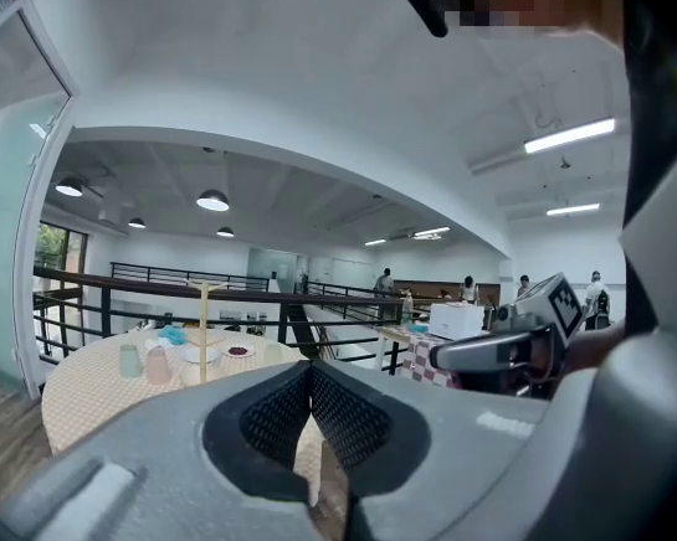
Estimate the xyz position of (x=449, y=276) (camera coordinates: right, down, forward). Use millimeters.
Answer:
(3368, 171, 5426)

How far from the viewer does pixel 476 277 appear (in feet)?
16.144

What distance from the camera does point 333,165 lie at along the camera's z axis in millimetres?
1578

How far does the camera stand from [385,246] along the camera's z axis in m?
6.980

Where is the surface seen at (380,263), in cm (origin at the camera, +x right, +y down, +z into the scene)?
(158.1, -25.4, 702.8)

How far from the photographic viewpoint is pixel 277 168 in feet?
12.782

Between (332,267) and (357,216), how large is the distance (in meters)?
2.140

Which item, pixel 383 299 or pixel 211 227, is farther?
pixel 211 227

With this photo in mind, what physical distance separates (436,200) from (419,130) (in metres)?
1.141

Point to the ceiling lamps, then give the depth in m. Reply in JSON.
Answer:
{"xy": [211, 201], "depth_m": 2.403}

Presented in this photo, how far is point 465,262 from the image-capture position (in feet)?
16.974

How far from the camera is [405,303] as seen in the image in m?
1.650

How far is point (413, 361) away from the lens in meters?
1.294

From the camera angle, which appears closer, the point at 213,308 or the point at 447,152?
the point at 447,152

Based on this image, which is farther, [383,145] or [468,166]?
[468,166]

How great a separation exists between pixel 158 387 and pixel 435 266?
6480 millimetres

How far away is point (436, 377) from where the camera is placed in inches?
44.21

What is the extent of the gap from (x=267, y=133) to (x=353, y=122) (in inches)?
41.22
